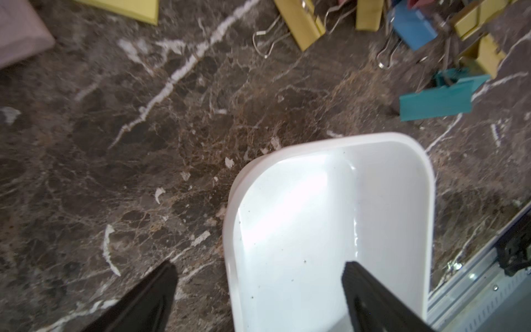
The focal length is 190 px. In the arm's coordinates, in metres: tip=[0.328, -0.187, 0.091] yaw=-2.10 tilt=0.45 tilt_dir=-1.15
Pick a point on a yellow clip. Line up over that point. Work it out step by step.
Yellow clip: at (307, 28)
Going straight down, the gripper lands at: (236, 215)
Gap right in the image: about 0.058 m
Gap up in the image: about 0.149 m
Image right, in the arm's axes = (cos(yaw), sin(yaw)) = (cos(-2.10), sin(-2.10)) = (-0.505, -0.863)
Image up, in the arm's axes = (-sin(yaw), cos(yaw)) = (0.863, -0.505)
Move = gap right * image right + gap up * image up = 0.058 * (-0.505, -0.863) + 0.149 * (0.863, -0.505) = (0.099, -0.125) m
Goal = tip + move = (0.328, -0.187) + (0.099, -0.125) = (0.427, -0.312) m
Distance to move = sqrt(0.099^2 + (-0.125)^2) = 0.159 m
Lined up before the move (within 0.02 m)? 0.159 >= 0.02, so no
